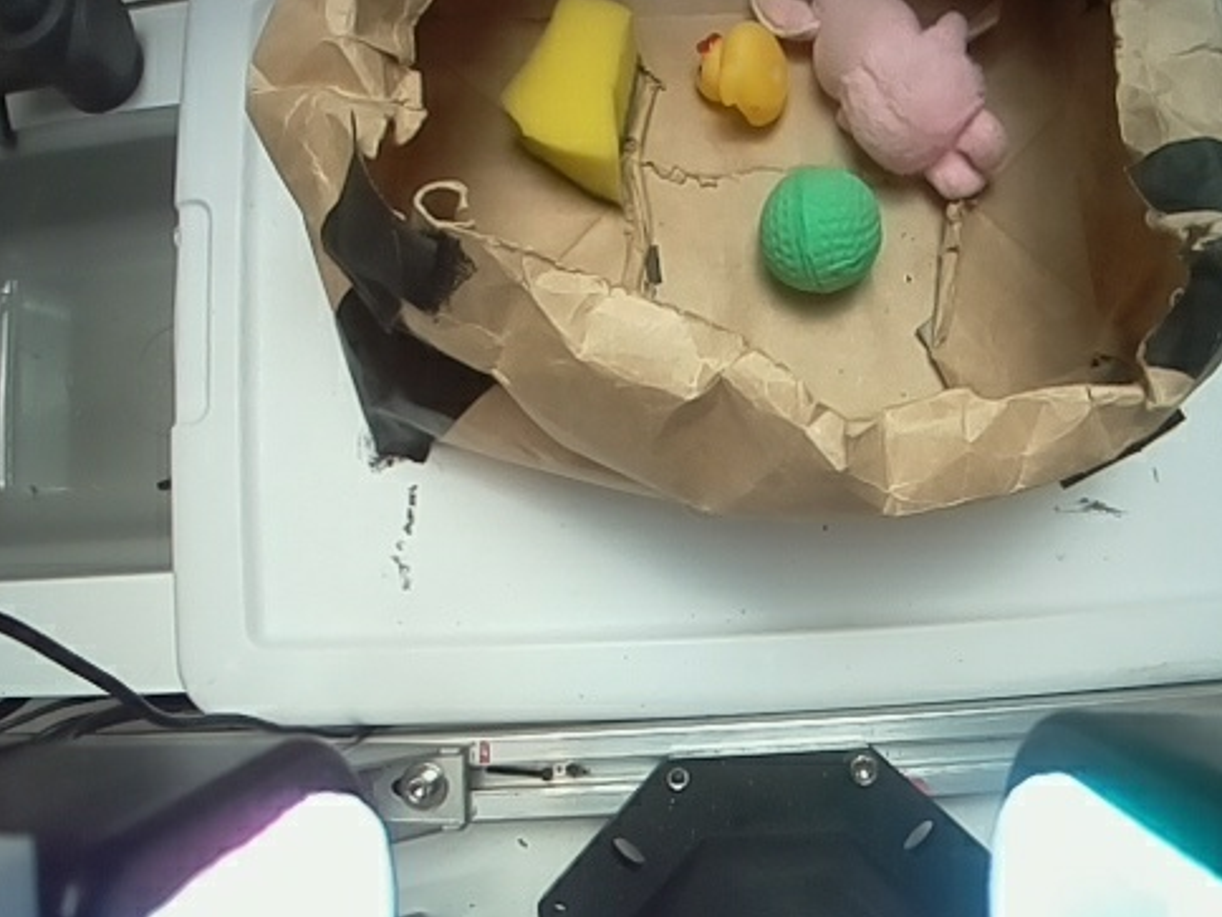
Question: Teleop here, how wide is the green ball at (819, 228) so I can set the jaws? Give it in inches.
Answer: Somewhere near 1.5 in.

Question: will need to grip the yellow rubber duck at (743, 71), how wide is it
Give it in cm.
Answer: Probably around 3.0 cm.

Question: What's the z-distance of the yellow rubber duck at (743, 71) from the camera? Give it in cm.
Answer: That's 27.5 cm.

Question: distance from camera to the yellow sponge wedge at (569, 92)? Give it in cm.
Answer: Approximately 26.6 cm.

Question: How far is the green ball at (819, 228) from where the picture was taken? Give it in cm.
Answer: The depth is 25.8 cm.

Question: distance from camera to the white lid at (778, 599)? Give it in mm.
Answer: Somewhere near 274 mm.

